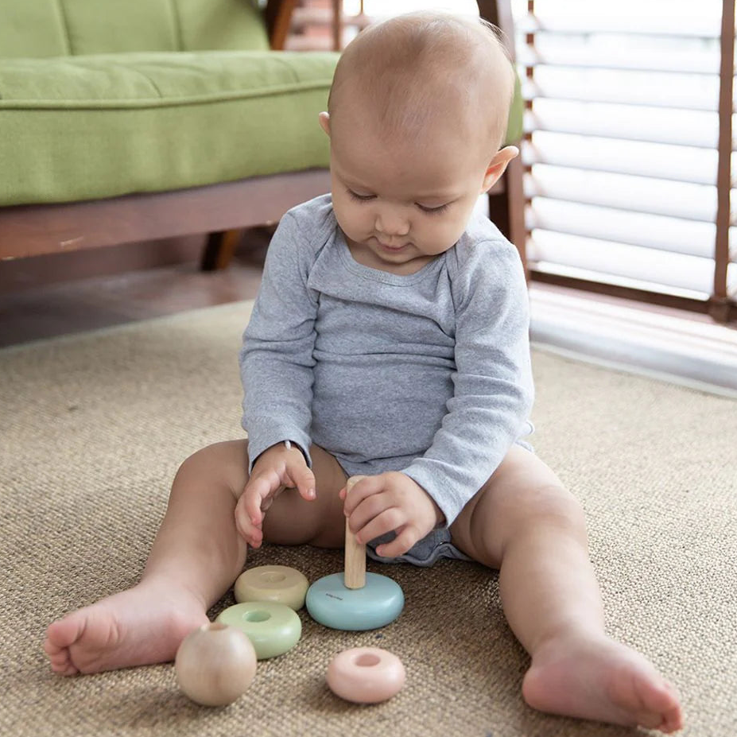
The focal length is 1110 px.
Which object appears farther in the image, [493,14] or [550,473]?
[493,14]

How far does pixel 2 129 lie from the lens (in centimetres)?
130

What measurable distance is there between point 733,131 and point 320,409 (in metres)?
1.07

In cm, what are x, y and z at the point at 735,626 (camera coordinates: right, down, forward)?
(29, 21, 89)

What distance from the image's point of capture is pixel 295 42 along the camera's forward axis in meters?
2.49

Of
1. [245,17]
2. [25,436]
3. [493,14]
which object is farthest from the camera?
[245,17]

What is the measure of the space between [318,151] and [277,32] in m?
0.58

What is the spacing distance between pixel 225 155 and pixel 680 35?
811 mm

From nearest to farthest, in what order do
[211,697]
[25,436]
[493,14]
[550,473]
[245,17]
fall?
[211,697] < [550,473] < [25,436] < [493,14] < [245,17]

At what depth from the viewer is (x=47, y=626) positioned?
2.92ft

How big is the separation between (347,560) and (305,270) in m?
0.28

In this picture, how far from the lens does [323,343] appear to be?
1.02 meters

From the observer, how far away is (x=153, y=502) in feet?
3.74

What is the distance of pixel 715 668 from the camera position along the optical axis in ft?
2.73

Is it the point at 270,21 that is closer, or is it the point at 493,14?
the point at 493,14

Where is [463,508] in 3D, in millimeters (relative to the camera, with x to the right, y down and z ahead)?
(82, 120, 952)

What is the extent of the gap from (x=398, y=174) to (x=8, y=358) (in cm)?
97

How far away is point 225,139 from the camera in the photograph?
4.98 feet

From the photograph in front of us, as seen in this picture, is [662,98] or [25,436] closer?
[25,436]

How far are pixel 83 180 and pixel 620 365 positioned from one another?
814 millimetres

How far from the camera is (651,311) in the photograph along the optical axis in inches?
79.5

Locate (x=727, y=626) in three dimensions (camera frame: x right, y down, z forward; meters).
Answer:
(0.29, 0.21, 0.89)

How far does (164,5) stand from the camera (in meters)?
1.99
